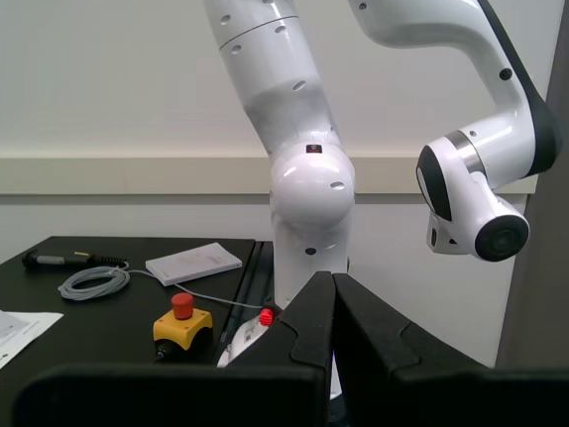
the spot at pixel 167,133 depth from viewpoint	72.5 cm
distance from camera to the spot at pixel 121,104	72.1 cm
the spot at pixel 178,119/the spot at pixel 475,348 farther from lens	The spot at pixel 475,348
lens-to-spot at pixel 104,90 distance	71.9 cm
sensor-to-spot at pixel 196,133 distance	72.0 cm
distance from the spot at pixel 196,133 to the spot at pixel 167,133	5.6 cm
line length the spot at pixel 359,139 to the spot at pixel 178,119	33.4 cm
